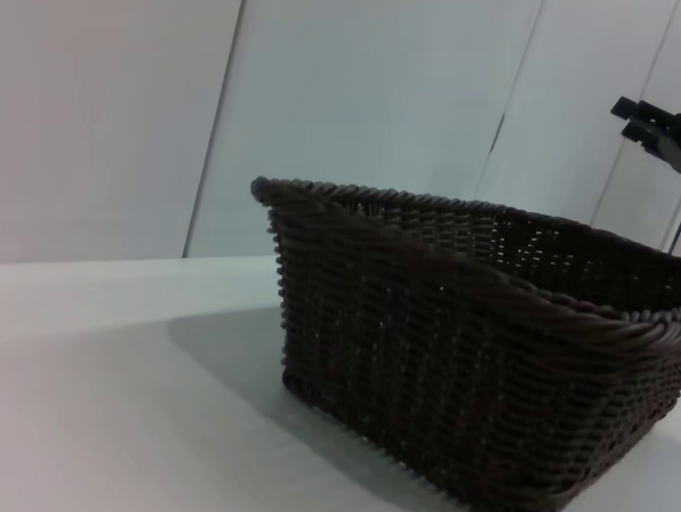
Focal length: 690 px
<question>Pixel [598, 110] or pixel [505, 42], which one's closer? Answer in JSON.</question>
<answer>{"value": "pixel [505, 42]"}</answer>
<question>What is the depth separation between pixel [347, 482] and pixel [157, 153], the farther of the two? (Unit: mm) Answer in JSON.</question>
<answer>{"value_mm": 172}</answer>
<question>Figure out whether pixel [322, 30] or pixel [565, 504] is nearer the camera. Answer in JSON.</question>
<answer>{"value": "pixel [565, 504]"}</answer>
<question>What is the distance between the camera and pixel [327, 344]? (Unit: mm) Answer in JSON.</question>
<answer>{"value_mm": 341}</answer>
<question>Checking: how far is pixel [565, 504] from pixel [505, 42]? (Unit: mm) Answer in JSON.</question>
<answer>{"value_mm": 518}</answer>
